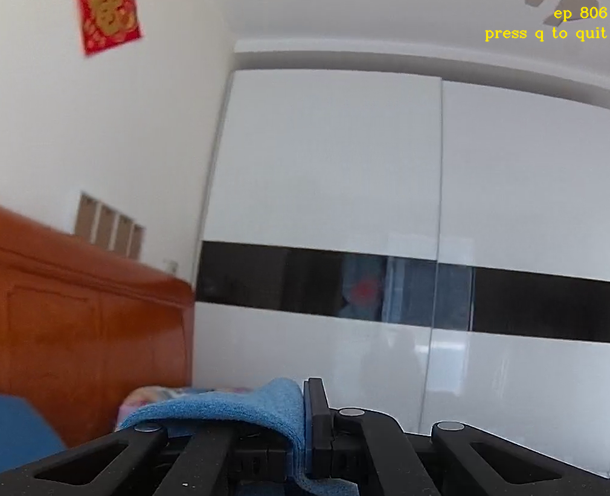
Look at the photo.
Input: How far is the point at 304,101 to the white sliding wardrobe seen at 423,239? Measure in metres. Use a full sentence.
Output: The distance separating the point at 304,101 and the white sliding wardrobe seen at 423,239 is roughly 0.90 m.
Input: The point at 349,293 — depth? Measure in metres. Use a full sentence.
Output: The point at 349,293 is at a depth of 1.93 m.
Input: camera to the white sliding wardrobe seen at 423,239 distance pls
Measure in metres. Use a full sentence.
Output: The distance between the lens and the white sliding wardrobe seen at 423,239 is 1.95 m.
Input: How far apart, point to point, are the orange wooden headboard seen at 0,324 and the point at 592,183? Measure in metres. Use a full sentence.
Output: The estimated distance from the point at 592,183 to the orange wooden headboard seen at 0,324 is 2.37 m.
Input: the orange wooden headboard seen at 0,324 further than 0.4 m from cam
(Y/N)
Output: Y
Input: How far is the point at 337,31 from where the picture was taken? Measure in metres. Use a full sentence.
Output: Measured from the camera, the point at 337,31 is 2.17 m away.
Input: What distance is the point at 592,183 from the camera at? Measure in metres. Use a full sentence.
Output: The distance from the camera to the point at 592,183 comes out to 1.90 m.
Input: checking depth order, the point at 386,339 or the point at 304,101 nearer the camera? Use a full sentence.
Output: In the depth comparison of the point at 386,339 and the point at 304,101, the closer one is the point at 386,339.
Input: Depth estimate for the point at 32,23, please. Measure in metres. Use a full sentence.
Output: The point at 32,23 lies at roughly 0.88 m from the camera.
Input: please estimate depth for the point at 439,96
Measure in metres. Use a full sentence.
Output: The camera is separated from the point at 439,96 by 2.10 m.
